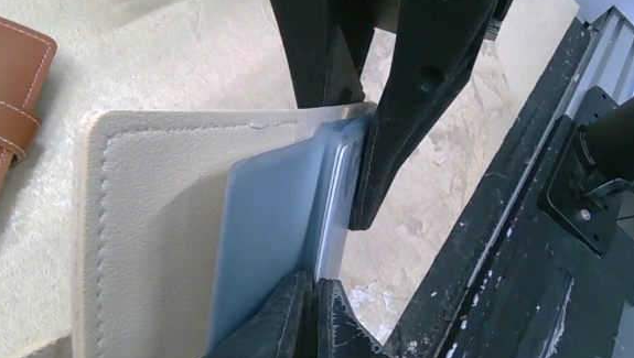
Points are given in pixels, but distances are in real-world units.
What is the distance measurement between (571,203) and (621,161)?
0.178 feet

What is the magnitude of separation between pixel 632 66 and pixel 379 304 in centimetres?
49.5

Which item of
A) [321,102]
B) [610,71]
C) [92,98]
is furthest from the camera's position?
[610,71]

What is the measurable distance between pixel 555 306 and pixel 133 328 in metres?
0.314

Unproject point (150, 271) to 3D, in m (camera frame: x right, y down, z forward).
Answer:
(-0.032, 0.018, 0.092)

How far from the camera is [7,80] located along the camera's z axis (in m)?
0.220

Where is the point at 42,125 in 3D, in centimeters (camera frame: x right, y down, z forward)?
(-13.4, -2.6, 23.9)

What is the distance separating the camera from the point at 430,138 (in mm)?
353

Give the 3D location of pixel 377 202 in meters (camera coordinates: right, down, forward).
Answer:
(0.023, 0.009, 0.176)

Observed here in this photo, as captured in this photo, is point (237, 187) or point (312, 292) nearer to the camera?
point (237, 187)

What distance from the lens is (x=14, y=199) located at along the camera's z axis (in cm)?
21.8

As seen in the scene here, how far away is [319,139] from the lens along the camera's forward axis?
13.3 cm

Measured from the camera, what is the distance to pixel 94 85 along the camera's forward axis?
0.853 feet

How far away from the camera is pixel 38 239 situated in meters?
0.213

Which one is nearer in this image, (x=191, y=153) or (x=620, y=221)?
(x=191, y=153)

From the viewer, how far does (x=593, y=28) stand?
1.912ft

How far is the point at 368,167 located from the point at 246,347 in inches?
3.58

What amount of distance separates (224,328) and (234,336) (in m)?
0.012

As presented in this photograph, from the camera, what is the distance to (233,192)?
9.9cm

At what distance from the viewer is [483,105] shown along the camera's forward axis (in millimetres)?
401

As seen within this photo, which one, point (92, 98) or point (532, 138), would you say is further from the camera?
point (532, 138)

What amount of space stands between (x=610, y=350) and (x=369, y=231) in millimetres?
201

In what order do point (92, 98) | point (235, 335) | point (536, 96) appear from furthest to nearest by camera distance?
point (536, 96)
point (92, 98)
point (235, 335)
